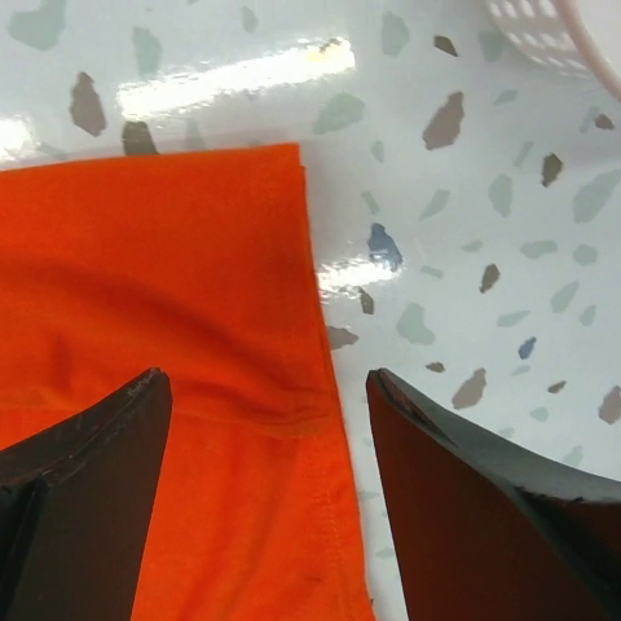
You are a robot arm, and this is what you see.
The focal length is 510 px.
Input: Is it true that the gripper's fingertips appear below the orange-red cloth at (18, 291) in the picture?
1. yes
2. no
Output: 1.
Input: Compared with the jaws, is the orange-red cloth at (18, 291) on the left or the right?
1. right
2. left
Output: 2.
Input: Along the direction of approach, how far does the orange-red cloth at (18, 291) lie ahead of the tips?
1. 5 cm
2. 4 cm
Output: 1.
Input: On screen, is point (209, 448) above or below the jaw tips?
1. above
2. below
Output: 2.
